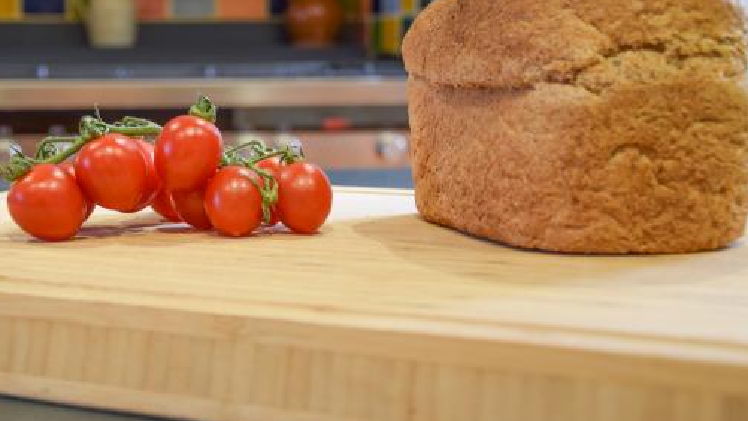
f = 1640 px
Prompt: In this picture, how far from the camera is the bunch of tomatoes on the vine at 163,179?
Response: approx. 27.0 inches

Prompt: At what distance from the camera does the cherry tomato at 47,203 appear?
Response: approx. 25.9 inches

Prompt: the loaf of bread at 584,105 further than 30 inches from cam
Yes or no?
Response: no

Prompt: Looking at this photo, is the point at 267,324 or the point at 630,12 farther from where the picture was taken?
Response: the point at 630,12

